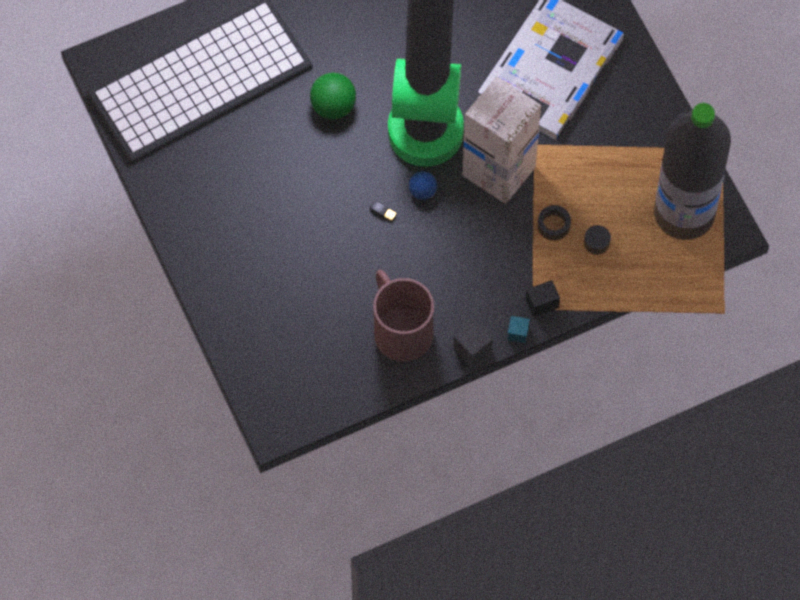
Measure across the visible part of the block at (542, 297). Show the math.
True span ≈ 4.4 cm
Opposite edges: (528, 303), (557, 293)
Apparent span = √((557 - 528)² + (303 - 293)²) = 31 px
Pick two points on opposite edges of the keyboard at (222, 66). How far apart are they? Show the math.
True span ≈ 30.1 cm
Opposite edges: (109, 127), (290, 31)
Apparent span = √((290 - 109)² + (127 - 31)²) = 205 px
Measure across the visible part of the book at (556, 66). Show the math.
True span ≈ 13.5 cm
Opposite edges: (514, 39), (590, 88)
Apparent span = √((590 - 514)² + (88 - 39)²) = 90 px
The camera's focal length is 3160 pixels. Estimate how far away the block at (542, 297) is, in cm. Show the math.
Distance = focal length × true span / apparent span = 3160 × 4.4 / 31 = 448.5 cm
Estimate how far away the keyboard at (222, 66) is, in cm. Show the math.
Distance = focal length × true span / apparent span = 3160 × 30.1 / 205 = 464.0 cm
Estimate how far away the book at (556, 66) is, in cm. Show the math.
Distance = focal length × true span / apparent span = 3160 × 13.5 / 90 = 474.0 cm
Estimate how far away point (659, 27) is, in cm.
546.8
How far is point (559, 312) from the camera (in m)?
4.437
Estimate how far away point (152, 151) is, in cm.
453.0
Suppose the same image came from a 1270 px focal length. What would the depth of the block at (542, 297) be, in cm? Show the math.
Distance = focal length × true span / apparent span = 1270 × 4.4 / 31 = 180.3 cm
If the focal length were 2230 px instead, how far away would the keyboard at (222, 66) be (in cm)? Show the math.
Distance = focal length × true span / apparent span = 2230 × 30.1 / 205 = 327.4 cm
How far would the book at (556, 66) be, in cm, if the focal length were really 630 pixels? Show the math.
Distance = focal length × true span / apparent span = 630 × 13.5 / 90 = 94.5 cm
